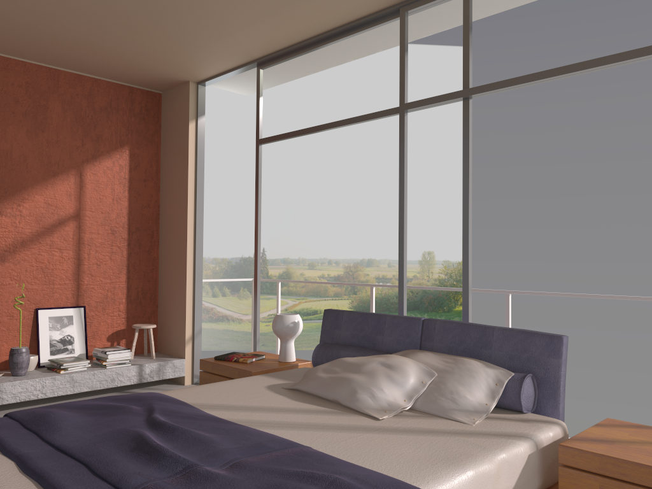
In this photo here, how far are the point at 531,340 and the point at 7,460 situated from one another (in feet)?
7.79

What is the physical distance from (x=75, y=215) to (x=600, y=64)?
4773 millimetres

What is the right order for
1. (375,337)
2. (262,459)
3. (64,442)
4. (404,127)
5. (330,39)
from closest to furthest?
1. (262,459)
2. (64,442)
3. (375,337)
4. (404,127)
5. (330,39)

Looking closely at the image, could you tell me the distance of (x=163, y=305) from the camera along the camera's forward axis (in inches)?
242

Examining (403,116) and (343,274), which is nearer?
(403,116)

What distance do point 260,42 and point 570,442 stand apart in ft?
12.8

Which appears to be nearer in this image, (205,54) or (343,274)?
(205,54)

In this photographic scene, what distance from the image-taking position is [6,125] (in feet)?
17.0

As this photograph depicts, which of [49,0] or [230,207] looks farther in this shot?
[230,207]

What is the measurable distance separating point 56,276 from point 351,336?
330 centimetres

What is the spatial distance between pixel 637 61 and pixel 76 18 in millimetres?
3935

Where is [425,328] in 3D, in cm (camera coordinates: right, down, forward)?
(59, 50, 335)

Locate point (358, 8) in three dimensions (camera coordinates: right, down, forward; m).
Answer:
(0.24, -1.74, 4.16)

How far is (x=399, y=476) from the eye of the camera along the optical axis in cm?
192

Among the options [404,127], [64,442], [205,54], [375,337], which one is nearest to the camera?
[64,442]

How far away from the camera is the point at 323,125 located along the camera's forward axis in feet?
15.3

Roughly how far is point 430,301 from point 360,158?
6583mm

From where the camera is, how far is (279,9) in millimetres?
4198

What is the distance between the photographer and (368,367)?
295 cm

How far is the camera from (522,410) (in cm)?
270

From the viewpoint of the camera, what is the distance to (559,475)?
2.28 m

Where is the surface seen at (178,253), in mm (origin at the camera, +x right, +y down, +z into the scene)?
(-1555, 91, 5956)

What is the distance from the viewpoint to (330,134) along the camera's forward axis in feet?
75.9
